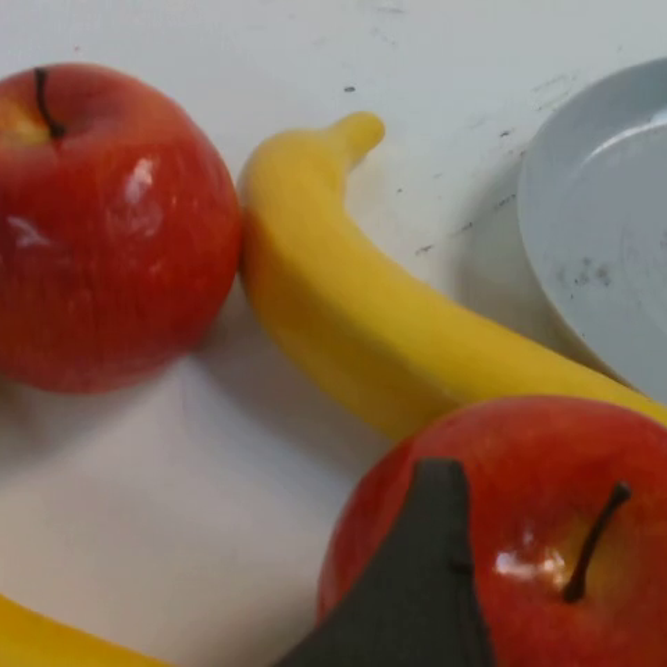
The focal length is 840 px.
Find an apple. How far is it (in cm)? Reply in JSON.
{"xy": [104, 225], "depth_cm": 18.5}
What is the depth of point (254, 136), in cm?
30.6
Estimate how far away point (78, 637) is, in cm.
17.6
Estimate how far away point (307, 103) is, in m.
0.319
